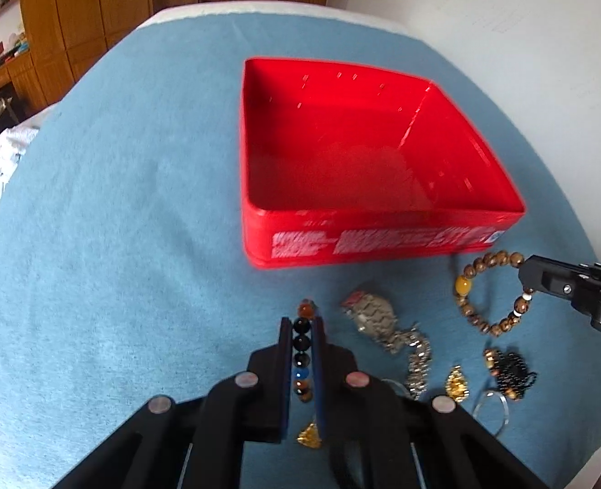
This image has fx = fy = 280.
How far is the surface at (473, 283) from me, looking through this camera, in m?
0.22 m or so.
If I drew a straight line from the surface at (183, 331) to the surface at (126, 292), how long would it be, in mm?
My estimate is 56 mm.
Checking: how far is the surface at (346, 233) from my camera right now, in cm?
Roughly 18 cm.
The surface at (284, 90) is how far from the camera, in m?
It's 0.30 m away.
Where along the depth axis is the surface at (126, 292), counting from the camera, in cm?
18 cm, roughly.
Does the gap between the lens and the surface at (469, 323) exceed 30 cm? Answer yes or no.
No
